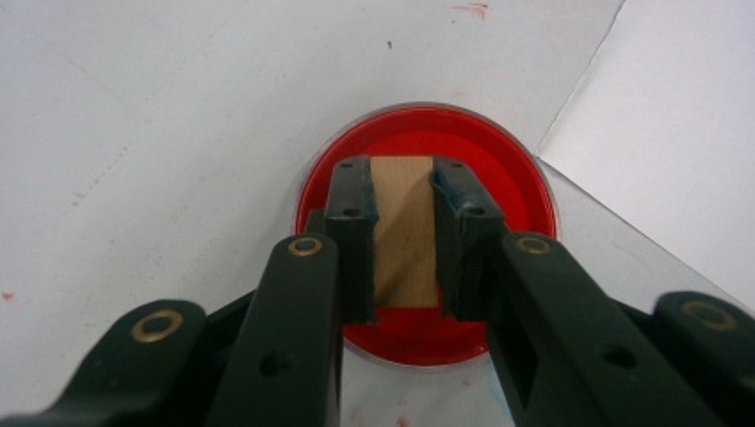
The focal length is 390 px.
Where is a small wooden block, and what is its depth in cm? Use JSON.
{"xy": [405, 228], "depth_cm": 9.9}
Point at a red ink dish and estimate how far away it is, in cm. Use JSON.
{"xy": [497, 161], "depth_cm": 11.6}
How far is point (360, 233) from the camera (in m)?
0.079
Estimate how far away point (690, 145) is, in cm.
12.7
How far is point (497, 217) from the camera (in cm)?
8.0
